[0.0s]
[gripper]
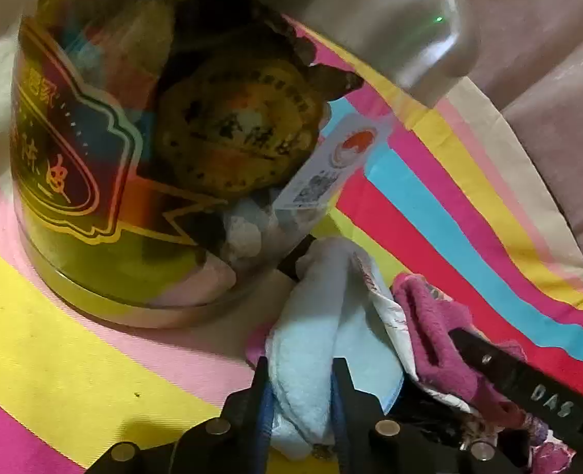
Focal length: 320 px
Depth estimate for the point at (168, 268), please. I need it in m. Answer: 0.075
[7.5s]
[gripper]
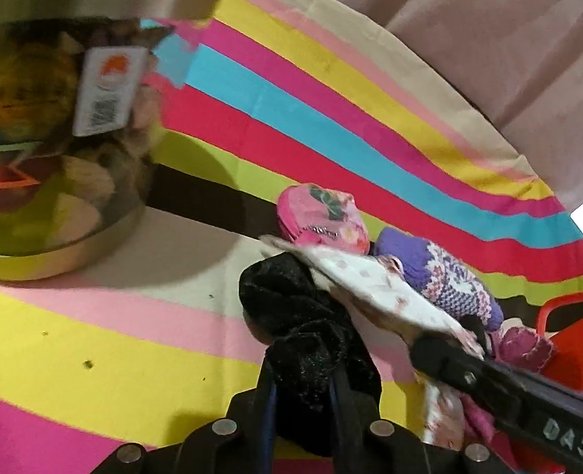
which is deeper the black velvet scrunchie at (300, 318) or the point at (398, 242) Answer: point at (398, 242)
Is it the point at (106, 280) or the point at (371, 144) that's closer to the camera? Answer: point at (106, 280)
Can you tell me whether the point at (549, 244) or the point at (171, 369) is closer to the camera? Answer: point at (171, 369)
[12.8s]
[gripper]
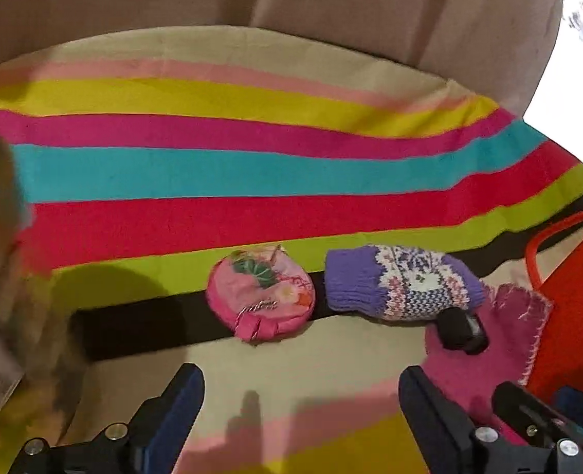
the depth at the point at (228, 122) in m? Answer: 0.348
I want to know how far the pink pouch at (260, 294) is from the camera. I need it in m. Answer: 0.204
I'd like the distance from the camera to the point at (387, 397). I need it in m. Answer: 0.178
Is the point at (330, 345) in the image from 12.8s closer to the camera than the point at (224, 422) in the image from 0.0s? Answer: no
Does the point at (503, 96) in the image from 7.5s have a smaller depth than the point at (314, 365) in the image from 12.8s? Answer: no
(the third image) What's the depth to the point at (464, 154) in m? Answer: 0.450
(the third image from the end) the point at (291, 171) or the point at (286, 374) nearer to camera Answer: point at (291, 171)
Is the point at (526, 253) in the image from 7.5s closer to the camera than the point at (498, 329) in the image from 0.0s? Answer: no
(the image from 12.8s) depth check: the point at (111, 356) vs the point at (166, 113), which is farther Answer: point at (166, 113)
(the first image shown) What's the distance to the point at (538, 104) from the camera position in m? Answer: 0.304
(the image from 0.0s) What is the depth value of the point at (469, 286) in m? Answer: 0.318
